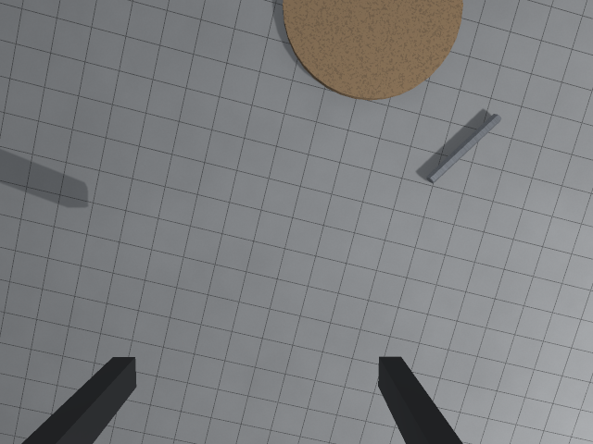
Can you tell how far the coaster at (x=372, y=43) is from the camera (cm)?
Depth: 19.4 cm.

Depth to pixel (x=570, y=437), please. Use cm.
Somewhere near 22.9 cm.

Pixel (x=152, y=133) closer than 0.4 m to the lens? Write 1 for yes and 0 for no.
1

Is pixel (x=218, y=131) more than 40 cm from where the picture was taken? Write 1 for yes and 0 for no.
0

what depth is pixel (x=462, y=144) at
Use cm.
The depth is 20.3 cm.

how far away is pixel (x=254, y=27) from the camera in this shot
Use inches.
I'd say 7.6 in.

